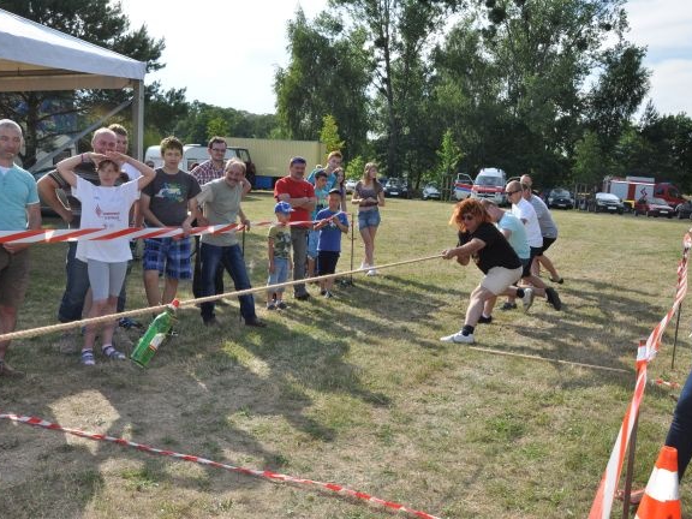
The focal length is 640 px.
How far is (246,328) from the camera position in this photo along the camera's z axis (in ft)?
22.1

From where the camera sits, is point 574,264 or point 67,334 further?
point 574,264

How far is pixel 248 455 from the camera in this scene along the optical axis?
12.6 ft

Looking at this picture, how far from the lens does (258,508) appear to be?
3236 millimetres

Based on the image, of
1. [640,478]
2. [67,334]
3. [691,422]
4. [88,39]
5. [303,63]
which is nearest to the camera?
[691,422]

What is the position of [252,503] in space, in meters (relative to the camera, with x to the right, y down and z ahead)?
(-0.47, 1.24, 3.28)

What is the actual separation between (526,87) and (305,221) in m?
41.3

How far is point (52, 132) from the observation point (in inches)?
848

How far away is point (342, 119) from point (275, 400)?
42.6 m

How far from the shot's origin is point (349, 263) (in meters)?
11.3

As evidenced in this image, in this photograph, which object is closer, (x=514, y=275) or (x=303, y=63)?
(x=514, y=275)

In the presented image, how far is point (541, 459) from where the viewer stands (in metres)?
3.91

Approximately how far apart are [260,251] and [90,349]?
6959 millimetres

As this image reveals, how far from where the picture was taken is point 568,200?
125ft

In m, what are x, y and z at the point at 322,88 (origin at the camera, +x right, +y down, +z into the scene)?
(-1.64, -12.01, 45.28)

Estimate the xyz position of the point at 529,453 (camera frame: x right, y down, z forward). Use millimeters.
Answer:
(1140, 1207, 3993)

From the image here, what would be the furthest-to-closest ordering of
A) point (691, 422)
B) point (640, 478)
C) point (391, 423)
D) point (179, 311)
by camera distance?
1. point (179, 311)
2. point (391, 423)
3. point (640, 478)
4. point (691, 422)

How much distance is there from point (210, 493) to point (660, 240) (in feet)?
60.8

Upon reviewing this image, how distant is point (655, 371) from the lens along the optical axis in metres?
5.79

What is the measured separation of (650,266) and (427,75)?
127 feet

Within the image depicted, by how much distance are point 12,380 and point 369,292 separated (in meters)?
4.89

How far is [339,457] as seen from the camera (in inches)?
153

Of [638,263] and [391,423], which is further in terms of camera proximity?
[638,263]
